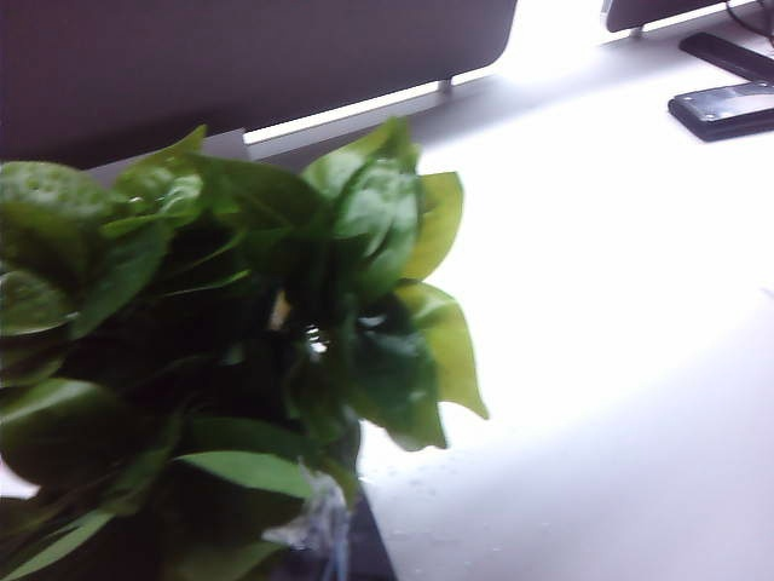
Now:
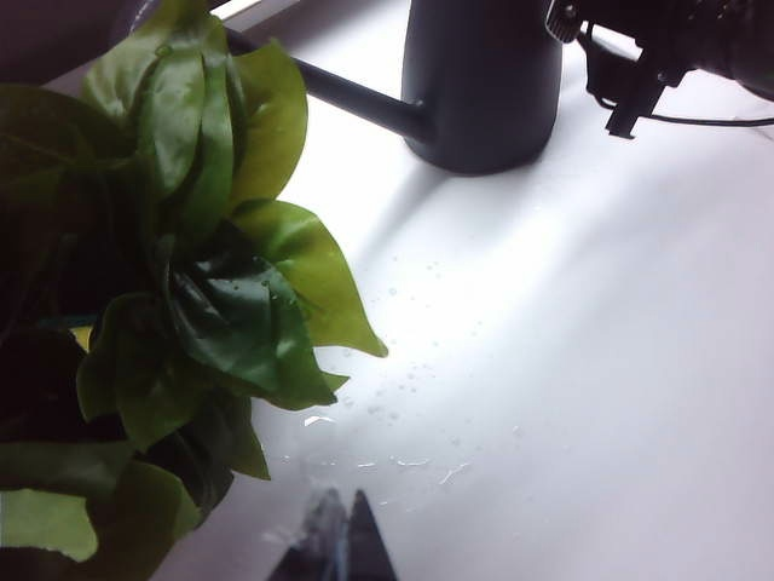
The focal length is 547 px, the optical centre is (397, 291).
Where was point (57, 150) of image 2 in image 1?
[283, 216]
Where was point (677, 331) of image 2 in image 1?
[694, 460]
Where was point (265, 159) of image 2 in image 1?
[422, 250]
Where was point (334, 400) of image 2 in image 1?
[446, 446]
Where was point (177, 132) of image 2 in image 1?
[372, 221]
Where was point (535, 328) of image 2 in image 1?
[567, 433]
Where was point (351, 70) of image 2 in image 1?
hidden
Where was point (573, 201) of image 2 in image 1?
[612, 327]
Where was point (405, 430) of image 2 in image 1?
[441, 502]
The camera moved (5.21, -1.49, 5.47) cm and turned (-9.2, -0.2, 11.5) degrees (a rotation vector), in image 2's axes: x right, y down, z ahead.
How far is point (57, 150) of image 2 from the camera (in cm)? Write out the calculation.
Match in image 1: (283, 216)
Lens distortion: small
Without the rotation = (283, 216) rotated by (9.2, 0.2, -11.5) degrees = (259, 150)
Parallax in x = 259 - 57 = 202 px
Pixels from centre = 259 - 397 = -138 px
Depth = (focal length * move right - pixels from centre * move ahead) / parallax = (547 * 5.21 - (-138) * 5.47) / 202 = (2849.87 - (-754.86)) / 202 = 3604.73 / 202 = 17.8 cm
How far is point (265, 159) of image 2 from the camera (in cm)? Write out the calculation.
Match in image 1: (422, 250)
Lens distortion: small
Without the rotation = (422, 250) rotated by (9.2, 0.2, -11.5) degrees = (407, 156)
Parallax in x = 407 - 265 = 142 px
Pixels from centre = 407 - 397 = 10 px
Depth = (focal length * move right - pixels from centre * move ahead) / parallax = (547 * 5.21 - 10 * 5.47) / 142 = (2849.87 - 54.7) / 142 = 2795.17 / 142 = 19.7 cm
